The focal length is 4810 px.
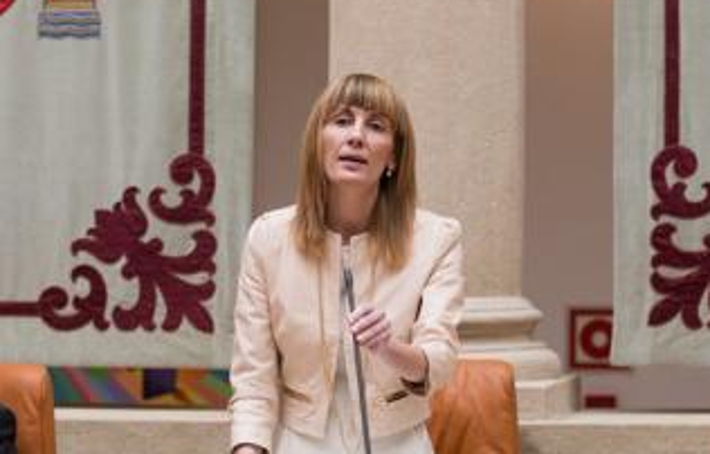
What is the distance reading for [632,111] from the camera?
39.5 ft

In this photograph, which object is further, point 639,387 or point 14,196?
point 639,387

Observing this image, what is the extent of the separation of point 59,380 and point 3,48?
3481 millimetres

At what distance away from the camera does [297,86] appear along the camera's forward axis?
59.5 feet

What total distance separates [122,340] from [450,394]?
2.43 m

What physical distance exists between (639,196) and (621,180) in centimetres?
7

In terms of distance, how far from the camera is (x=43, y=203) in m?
12.5

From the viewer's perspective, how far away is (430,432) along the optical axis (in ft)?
32.9

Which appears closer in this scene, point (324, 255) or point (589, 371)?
point (324, 255)

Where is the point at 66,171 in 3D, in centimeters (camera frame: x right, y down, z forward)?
(-75, -14, 1250)

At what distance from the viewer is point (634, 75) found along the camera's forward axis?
12045 millimetres

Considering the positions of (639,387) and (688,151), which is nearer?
(688,151)

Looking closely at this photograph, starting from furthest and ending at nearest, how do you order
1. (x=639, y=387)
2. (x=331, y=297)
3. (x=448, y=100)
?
(x=639, y=387), (x=448, y=100), (x=331, y=297)

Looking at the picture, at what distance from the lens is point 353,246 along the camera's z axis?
852cm

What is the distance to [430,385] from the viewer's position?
8.31 metres

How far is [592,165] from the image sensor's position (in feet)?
60.1

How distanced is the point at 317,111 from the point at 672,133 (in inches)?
144

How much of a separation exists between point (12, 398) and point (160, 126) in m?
2.60

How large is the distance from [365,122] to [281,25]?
9.92 m

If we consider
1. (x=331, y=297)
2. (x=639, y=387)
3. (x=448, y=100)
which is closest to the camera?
(x=331, y=297)

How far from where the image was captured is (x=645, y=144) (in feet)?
39.4

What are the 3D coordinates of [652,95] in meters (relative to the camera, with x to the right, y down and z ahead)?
(0.74, -0.33, 12.02)

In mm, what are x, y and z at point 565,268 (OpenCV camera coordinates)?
(796, 157, 18216)
